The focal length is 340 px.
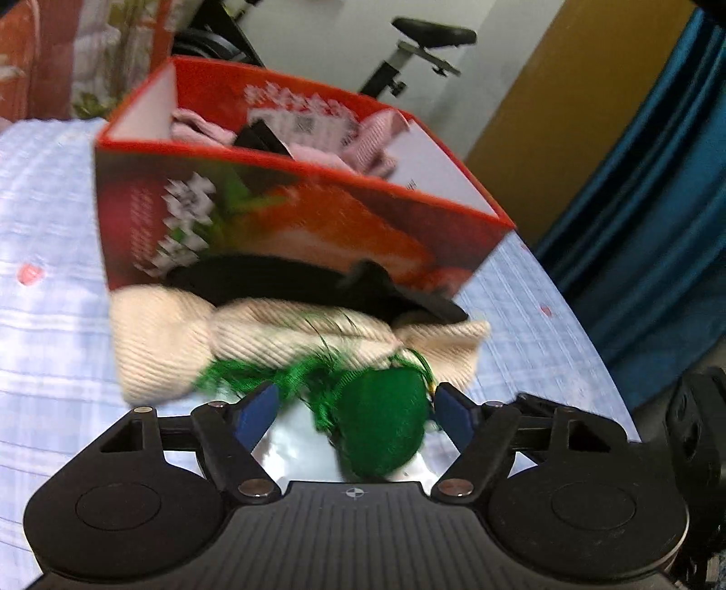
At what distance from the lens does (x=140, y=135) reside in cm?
18.1

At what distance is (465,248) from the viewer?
0.260 meters

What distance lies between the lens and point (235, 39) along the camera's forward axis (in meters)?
0.721

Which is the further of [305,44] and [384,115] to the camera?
[305,44]

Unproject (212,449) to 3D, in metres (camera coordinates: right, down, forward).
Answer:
(-0.035, 0.035, 0.073)

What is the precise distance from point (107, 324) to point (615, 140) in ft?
3.334

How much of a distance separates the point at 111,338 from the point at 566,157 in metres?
0.918

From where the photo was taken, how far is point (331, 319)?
0.229 meters

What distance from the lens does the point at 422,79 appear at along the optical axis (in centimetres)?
104.9

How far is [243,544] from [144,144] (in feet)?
0.567

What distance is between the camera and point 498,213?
0.873 feet

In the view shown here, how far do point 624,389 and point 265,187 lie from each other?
0.732 meters

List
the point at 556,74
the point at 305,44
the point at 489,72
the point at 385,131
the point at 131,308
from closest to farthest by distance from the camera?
1. the point at 131,308
2. the point at 385,131
3. the point at 556,74
4. the point at 489,72
5. the point at 305,44

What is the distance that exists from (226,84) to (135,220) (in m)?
0.226

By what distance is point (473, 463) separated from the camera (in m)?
0.069

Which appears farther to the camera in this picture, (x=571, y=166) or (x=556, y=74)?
(x=571, y=166)

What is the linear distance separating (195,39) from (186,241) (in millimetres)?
973

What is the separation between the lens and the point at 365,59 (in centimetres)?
99.4

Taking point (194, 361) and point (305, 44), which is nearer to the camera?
point (194, 361)

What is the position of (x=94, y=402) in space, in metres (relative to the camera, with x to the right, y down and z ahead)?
(-0.161, 0.058, 0.156)

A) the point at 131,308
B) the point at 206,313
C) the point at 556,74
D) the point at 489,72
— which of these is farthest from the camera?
the point at 489,72

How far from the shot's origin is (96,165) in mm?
127

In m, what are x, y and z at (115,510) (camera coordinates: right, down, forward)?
(-0.046, 0.038, 0.043)
